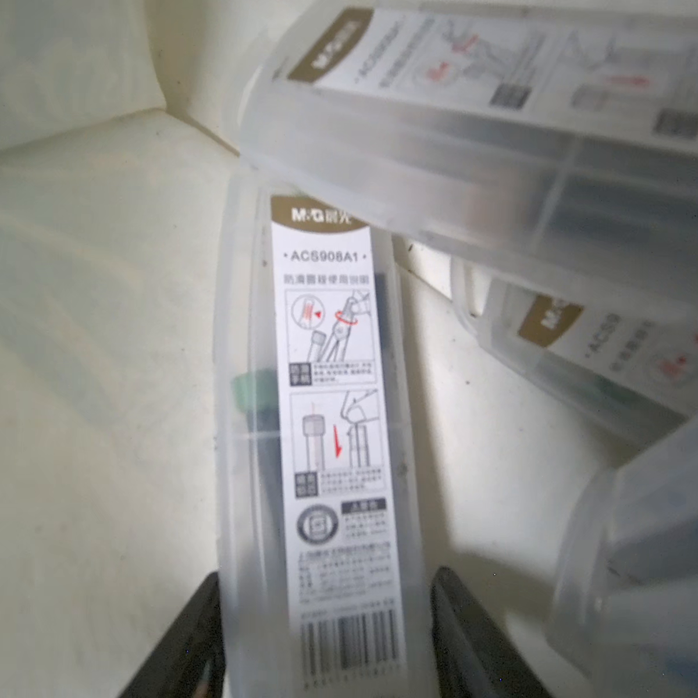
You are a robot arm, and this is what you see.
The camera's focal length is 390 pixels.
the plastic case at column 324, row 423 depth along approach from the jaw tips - 2.0 centimeters
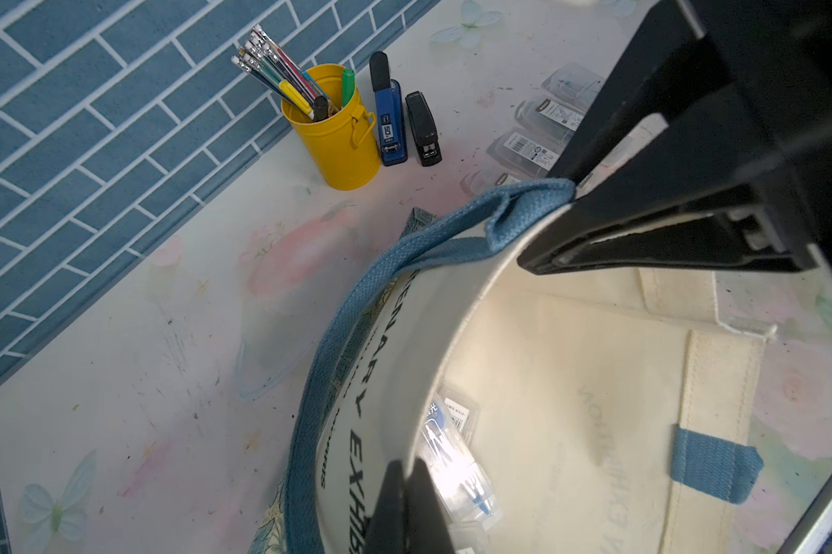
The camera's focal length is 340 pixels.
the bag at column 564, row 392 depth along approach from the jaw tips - 11.5 centimeters
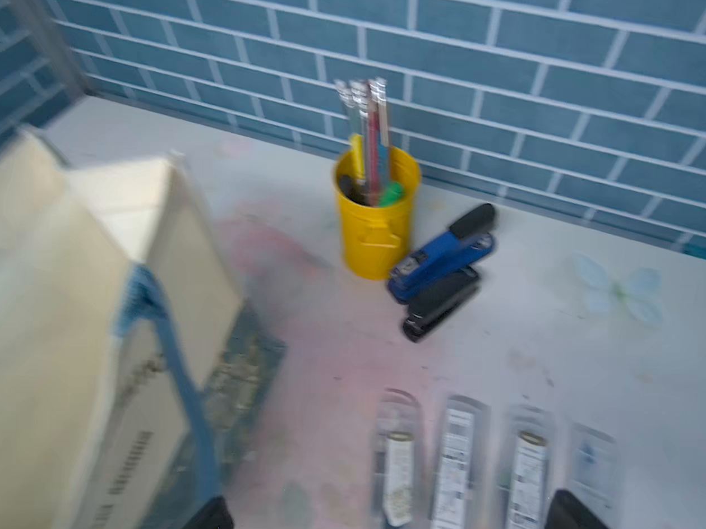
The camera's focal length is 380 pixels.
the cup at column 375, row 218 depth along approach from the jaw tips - 32.3 centimeters
